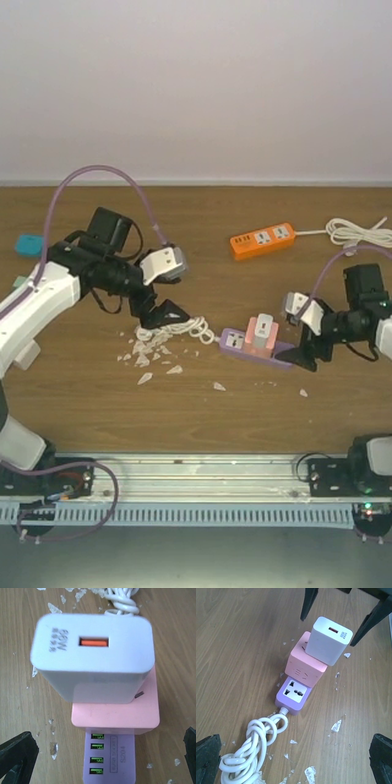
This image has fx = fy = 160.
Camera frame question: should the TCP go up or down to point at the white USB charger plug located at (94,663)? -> Up.
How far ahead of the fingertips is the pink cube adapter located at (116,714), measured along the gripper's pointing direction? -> 0.7 inches.
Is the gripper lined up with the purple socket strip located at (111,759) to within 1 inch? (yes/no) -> No.
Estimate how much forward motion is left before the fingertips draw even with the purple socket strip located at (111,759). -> 1.2 inches.
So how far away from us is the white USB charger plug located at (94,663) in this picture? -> 2.5 inches.
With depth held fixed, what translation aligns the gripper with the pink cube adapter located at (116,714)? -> Right by 0.1 inches, up by 0.2 inches.
